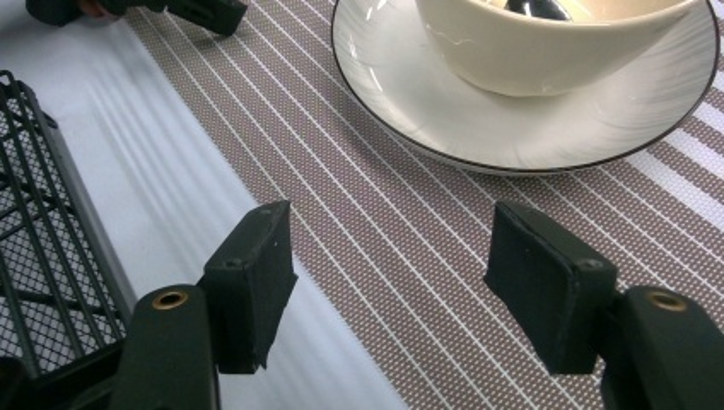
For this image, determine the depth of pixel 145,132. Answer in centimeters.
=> That's 21.5 cm.
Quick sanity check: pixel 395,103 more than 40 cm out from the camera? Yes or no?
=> No.
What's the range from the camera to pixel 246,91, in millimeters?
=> 220 mm or so.
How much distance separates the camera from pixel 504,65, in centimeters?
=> Somewhere near 15.0 cm.
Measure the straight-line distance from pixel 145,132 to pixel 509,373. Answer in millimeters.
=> Estimated: 225 mm.
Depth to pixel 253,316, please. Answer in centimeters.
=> Roughly 7.1 cm from the viewpoint.
